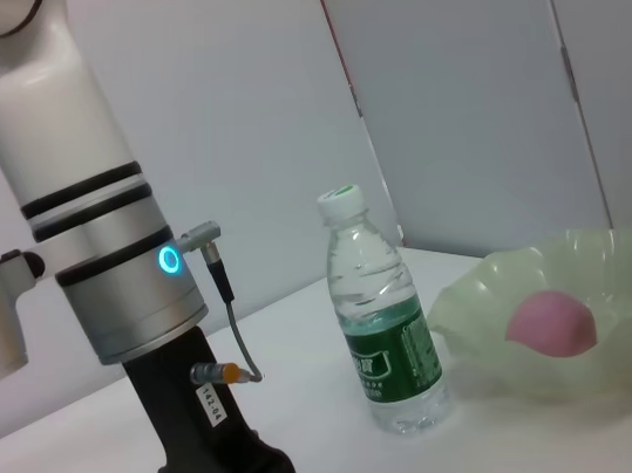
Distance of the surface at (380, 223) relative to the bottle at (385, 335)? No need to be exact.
Estimated: 51 centimeters.
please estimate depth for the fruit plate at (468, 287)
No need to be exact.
59 centimeters.
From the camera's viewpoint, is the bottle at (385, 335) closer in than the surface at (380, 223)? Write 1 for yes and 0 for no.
1
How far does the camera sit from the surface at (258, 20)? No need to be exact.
Its depth is about 89 centimeters.
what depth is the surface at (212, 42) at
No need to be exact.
That's 87 centimeters.
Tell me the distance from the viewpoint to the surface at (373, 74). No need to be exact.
Somewhere near 88 centimeters.
